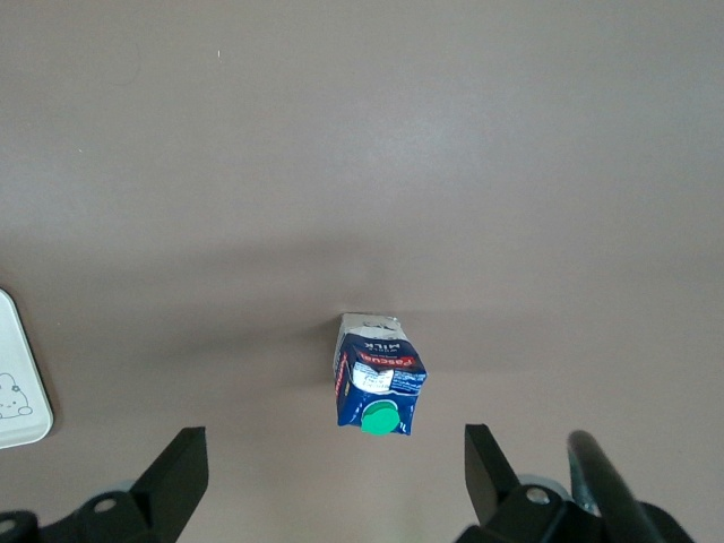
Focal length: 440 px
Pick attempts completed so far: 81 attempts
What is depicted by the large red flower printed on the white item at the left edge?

The white item bears a simple line drawing of a cartoon animal, not a large red flower.

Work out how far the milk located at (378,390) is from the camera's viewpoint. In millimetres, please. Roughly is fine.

376mm

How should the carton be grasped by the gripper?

It should be grasped gently by its opposite sides, with enough force to hold it but without crushing it.

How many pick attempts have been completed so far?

81 attempts

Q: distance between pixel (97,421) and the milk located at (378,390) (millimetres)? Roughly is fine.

446mm

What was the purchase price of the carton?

The photo cannot show that.

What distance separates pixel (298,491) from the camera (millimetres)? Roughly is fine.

624mm

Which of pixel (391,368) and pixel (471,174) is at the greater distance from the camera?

pixel (471,174)

